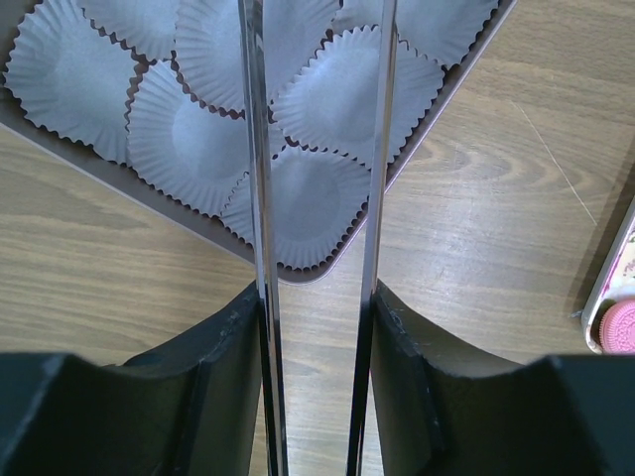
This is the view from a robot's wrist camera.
Is the target, the pink cookie seen at (618, 321), left or right of where the fingers are?
Right
Would a 6.4 cm advance of the TCP along its approach vector fall short of the pink cookie seen at (618, 321)? True or false?
False
